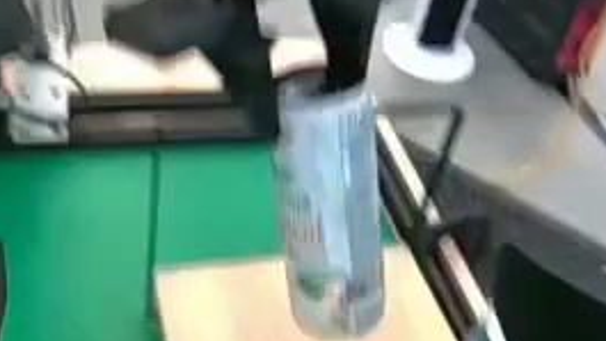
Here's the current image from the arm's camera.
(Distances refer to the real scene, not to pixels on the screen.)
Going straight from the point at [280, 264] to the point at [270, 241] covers 8.0 cm.
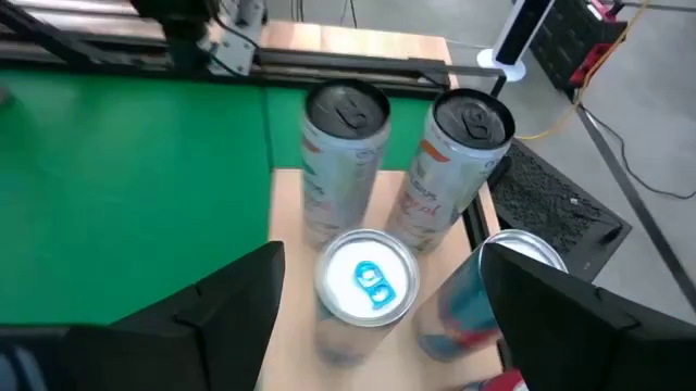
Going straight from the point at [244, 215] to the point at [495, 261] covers 33.7 cm.
